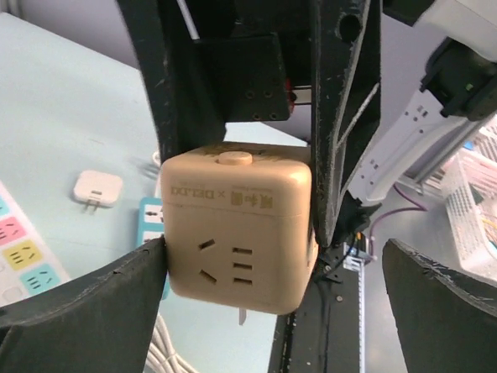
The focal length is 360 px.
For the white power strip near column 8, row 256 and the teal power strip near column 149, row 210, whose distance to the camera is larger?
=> The teal power strip.
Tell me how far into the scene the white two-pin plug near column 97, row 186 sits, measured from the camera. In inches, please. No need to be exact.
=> 22 in.
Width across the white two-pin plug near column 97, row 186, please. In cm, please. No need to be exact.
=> 7 cm.
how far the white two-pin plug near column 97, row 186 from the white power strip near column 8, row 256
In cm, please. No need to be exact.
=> 16 cm.
